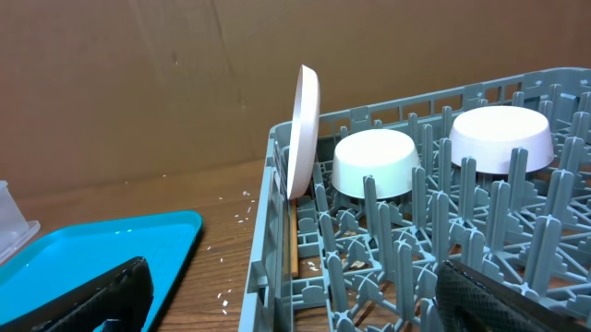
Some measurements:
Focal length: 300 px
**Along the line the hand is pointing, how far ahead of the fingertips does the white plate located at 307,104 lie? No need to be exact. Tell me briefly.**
It's 26 cm.

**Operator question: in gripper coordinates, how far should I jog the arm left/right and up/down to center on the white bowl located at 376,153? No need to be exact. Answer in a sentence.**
Move the gripper 10 cm to the right and 6 cm down.

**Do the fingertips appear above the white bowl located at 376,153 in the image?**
No.

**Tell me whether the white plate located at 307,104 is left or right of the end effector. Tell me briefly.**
Hmm, right.

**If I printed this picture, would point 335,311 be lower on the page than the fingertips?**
Yes.

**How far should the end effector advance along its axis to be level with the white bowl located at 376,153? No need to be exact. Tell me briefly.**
Approximately 26 cm.

